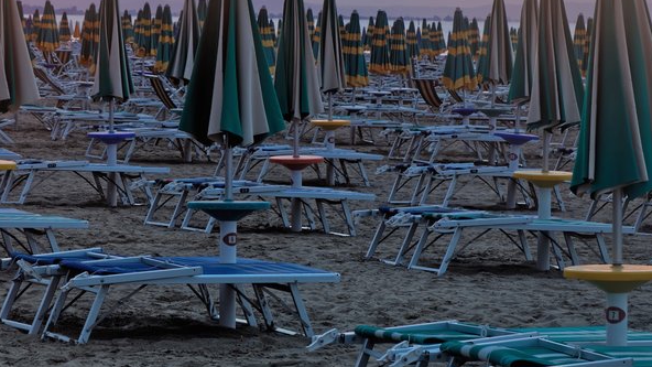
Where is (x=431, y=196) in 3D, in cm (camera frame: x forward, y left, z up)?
(1703, -130, -16)

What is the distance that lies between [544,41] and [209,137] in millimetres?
3753

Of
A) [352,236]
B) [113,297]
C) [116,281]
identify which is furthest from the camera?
[352,236]

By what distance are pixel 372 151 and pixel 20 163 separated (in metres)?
10.0

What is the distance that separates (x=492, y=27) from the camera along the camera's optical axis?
1983cm

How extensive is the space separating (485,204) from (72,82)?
711 inches

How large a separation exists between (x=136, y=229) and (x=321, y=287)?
3542 millimetres

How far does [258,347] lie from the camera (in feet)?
26.4

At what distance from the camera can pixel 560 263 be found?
38.1ft

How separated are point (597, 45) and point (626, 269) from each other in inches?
41.7

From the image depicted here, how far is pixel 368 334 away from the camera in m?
6.49

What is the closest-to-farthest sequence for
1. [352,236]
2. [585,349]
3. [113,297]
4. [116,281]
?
[585,349] → [116,281] → [113,297] → [352,236]

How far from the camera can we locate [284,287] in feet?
28.2

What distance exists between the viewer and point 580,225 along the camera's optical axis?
36.1 feet

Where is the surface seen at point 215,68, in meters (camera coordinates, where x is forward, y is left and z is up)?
(9.22, 0.75, 0.77)

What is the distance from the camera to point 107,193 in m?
15.4

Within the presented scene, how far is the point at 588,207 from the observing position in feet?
53.7

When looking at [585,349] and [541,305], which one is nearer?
[585,349]

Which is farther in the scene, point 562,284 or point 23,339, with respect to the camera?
point 562,284

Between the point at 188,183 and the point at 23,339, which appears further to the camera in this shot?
the point at 188,183

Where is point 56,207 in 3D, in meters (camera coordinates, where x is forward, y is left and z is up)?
(14.89, 2.93, -0.26)

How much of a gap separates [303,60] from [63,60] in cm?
3100

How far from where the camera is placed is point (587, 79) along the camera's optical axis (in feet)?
21.4
